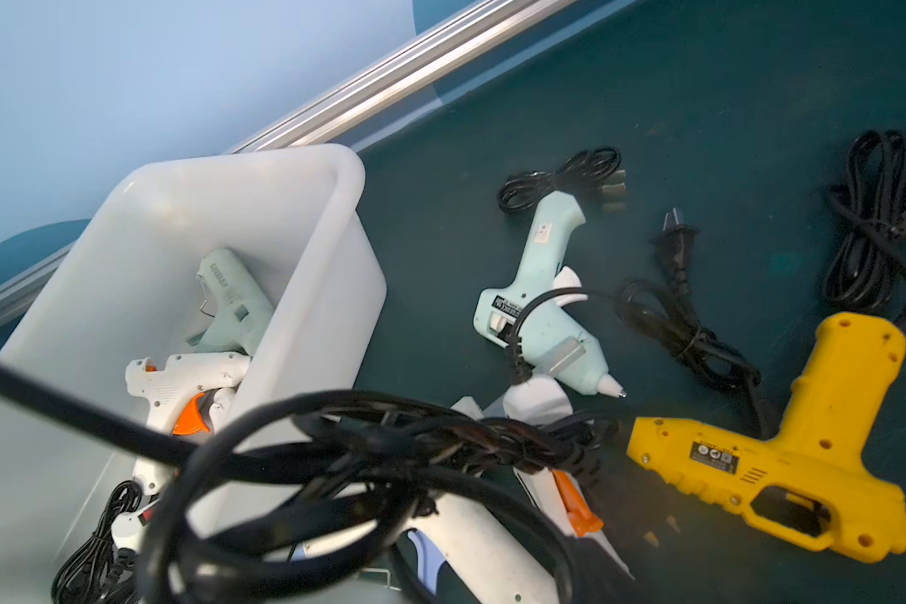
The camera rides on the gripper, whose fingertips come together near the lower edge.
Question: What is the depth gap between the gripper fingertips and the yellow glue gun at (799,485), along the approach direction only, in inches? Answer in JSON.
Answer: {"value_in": 3.6}

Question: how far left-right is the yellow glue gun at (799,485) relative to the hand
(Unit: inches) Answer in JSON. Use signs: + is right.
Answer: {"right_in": 7.4}

